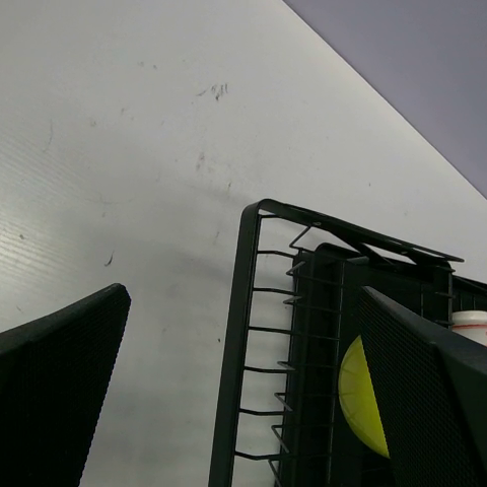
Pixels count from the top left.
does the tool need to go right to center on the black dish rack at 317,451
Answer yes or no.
yes
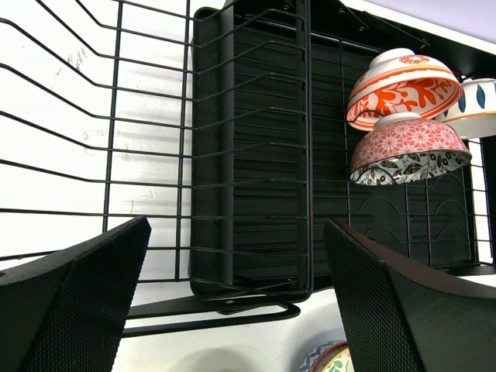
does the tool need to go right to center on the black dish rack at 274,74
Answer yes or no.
yes
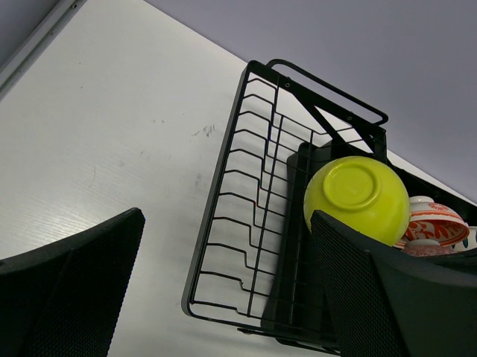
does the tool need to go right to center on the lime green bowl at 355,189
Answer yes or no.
yes
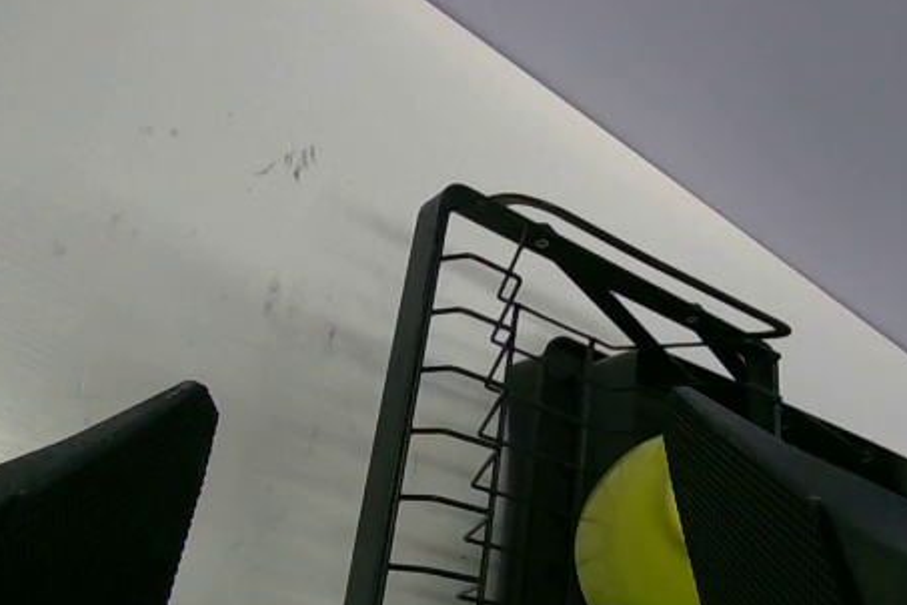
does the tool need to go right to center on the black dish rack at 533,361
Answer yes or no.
yes
